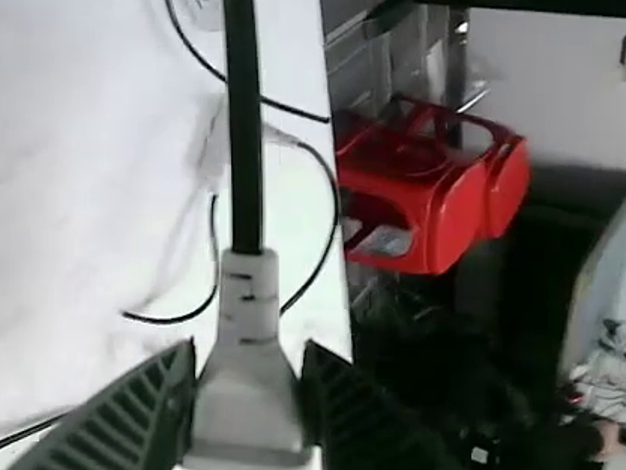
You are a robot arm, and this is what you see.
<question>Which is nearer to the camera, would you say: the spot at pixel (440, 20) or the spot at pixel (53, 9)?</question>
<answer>Going with the spot at pixel (53, 9).</answer>
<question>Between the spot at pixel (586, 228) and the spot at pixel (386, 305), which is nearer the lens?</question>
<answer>Should be the spot at pixel (586, 228).</answer>
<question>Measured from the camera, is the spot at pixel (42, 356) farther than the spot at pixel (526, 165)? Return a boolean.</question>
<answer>False</answer>
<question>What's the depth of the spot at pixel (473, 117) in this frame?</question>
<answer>Looks like 2.31 metres.</answer>
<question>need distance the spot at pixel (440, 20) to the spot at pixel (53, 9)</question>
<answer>Straight line: 2.26 metres.</answer>
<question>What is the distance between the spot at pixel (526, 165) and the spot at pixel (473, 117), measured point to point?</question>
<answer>About 0.23 metres, straight-line.</answer>
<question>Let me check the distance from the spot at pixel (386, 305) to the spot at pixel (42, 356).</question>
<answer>Close to 2.24 metres.</answer>
